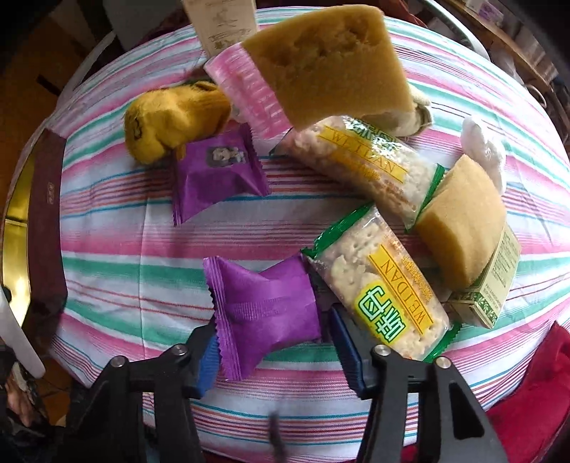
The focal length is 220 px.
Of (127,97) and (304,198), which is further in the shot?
(127,97)

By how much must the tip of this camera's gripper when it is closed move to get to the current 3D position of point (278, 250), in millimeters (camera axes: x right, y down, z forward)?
(-2, -35, 12)

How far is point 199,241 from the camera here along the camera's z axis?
14.6 cm

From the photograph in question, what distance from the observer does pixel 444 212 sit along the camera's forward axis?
0.325 feet

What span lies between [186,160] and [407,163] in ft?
0.47

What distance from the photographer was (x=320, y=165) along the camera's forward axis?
0.425ft

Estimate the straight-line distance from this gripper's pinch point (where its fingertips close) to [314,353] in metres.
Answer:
0.04

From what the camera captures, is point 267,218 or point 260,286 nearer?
point 260,286

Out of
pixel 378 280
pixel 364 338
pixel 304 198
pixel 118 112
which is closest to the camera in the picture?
pixel 364 338

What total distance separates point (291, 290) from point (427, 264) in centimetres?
9.8

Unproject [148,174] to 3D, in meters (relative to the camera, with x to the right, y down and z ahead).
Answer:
(-0.113, -0.064, 0.157)

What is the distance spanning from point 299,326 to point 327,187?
0.09 metres

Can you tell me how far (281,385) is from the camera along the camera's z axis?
13.0 cm

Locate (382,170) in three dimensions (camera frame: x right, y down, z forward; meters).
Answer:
(0.065, -0.049, 0.121)

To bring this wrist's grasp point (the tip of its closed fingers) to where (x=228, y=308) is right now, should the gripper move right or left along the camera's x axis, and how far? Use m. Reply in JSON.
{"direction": "left", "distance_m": 0.024}

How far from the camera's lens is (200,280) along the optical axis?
0.14 m

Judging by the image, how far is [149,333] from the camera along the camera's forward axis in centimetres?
14.2

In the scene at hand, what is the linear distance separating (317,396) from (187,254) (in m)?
0.14

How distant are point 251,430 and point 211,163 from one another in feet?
0.64

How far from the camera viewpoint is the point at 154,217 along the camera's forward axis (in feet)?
0.50

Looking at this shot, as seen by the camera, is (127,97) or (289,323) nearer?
(289,323)

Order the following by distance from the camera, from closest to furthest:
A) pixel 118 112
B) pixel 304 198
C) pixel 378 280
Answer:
pixel 378 280
pixel 304 198
pixel 118 112

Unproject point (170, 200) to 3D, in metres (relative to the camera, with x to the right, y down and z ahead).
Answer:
(-0.084, -0.037, 0.152)

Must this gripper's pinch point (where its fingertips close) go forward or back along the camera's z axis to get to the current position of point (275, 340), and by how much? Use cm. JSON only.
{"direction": "back", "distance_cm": 2.9}

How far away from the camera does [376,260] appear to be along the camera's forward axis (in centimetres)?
10.5

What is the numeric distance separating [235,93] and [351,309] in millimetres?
142

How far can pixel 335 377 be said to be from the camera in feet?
0.42
